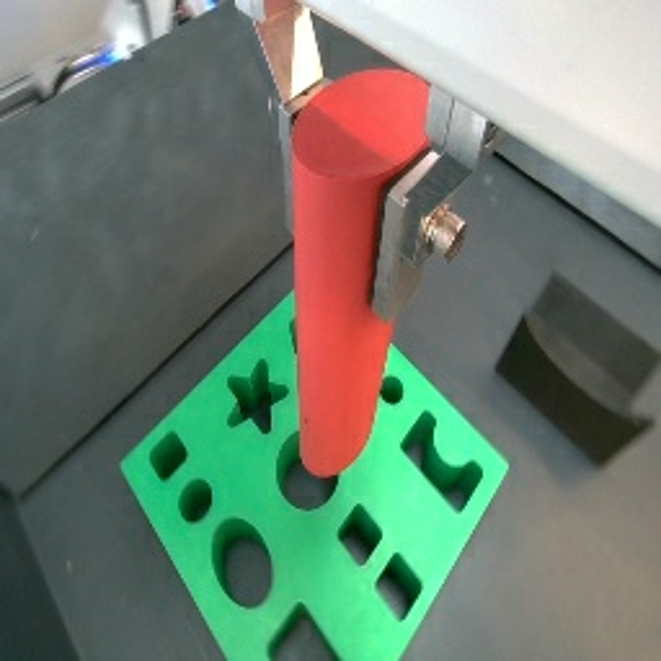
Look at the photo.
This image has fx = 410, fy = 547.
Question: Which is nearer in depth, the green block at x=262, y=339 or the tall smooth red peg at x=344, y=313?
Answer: the tall smooth red peg

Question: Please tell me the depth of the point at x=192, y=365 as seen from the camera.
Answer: 17.0 inches

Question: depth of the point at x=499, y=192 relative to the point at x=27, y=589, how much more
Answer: 9.1 inches

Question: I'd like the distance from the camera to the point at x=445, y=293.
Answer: 18.6 inches

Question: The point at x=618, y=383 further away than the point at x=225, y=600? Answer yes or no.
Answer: yes

